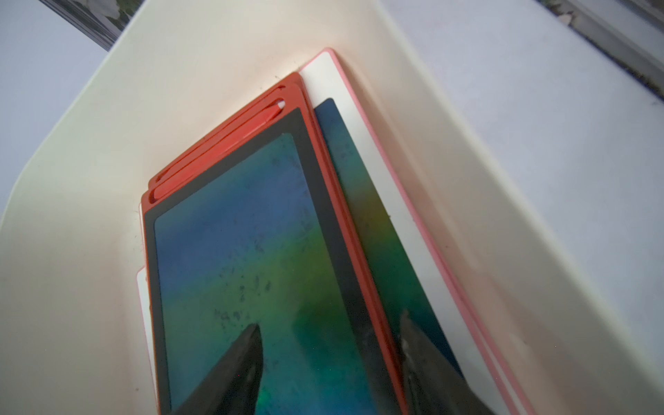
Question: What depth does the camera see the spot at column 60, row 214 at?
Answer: 16.7 cm.

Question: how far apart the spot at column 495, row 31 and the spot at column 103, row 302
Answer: 29.9 cm.

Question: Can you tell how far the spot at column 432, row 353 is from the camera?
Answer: 7.4 cm.

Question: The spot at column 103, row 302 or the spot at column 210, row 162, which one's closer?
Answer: The spot at column 210, row 162.

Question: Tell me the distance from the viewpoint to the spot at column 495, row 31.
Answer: 11.5 cm.

